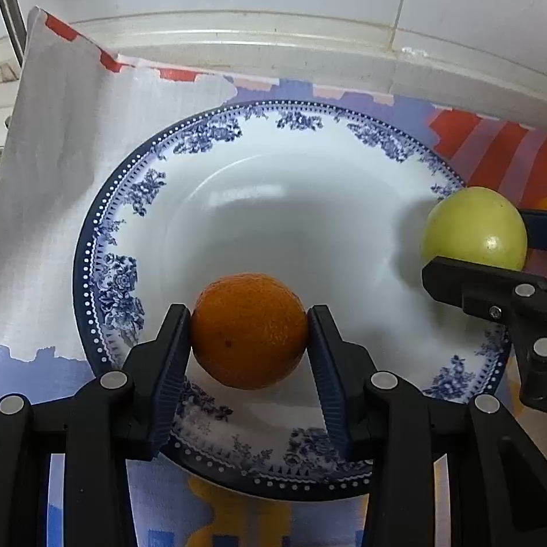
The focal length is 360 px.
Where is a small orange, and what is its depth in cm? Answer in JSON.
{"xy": [250, 333], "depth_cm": 10.4}
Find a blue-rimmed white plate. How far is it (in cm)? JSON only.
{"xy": [317, 198], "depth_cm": 18.8}
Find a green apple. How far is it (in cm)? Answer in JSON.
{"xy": [478, 226], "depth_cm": 11.5}
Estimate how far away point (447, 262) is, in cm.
11.8
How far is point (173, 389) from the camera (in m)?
0.086
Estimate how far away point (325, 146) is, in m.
0.209
